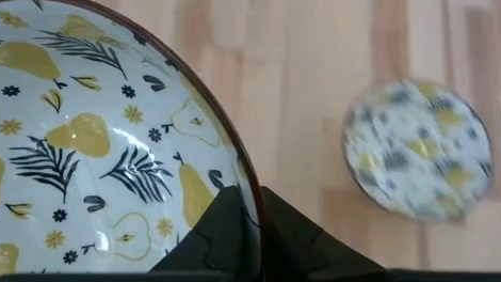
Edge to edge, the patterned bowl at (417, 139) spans twelve centimetres.
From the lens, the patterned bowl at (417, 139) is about thirty-three centimetres away.
